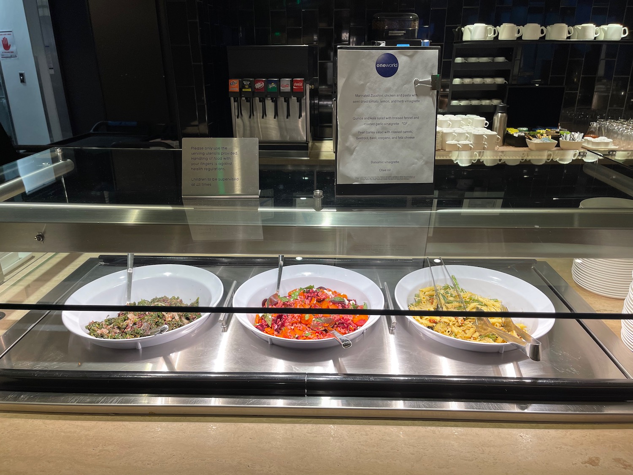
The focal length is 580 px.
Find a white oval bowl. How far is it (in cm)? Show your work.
Pixel: (147, 291)
Edges: (61, 316), (221, 283)
Size in the image = √((221 − 61)² + (316 − 283)²) = 163 px
Actual size ≈ 36.5 cm
Distance = focal length × actual size / size in the image = 580 × 36.5 / 163 = 129.9 cm
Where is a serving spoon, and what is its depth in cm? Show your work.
Pixel: (276, 294)
Edges: (269, 306), (283, 255)
Size in the image = √((283 − 269)² + (306 − 255)²) = 53 px
Actual size ≈ 10.5 cm
Distance = focal length × actual size / size in the image = 580 × 10.5 / 53 = 114.9 cm
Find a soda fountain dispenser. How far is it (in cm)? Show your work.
Pixel: (268, 93)
Edges: (265, 47), (283, 156)
Size in the image = √((283 − 265)² + (156 − 47)²) = 110 px
Actual size ≈ 53.3 cm
Distance = focal length × actual size / size in the image = 580 × 53.3 / 110 = 281.0 cm
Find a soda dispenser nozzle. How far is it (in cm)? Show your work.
Pixel: (286, 93)
Edges: (285, 79), (288, 118)
Size in the image = √((288 − 285)² + (118 − 79)²) = 39 px
Actual size ≈ 18.3 cm
Distance = focal length × actual size / size in the image = 580 × 18.3 / 39 = 272.2 cm
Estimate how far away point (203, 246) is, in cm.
111.2
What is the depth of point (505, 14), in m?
3.18
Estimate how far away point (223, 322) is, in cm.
131.9
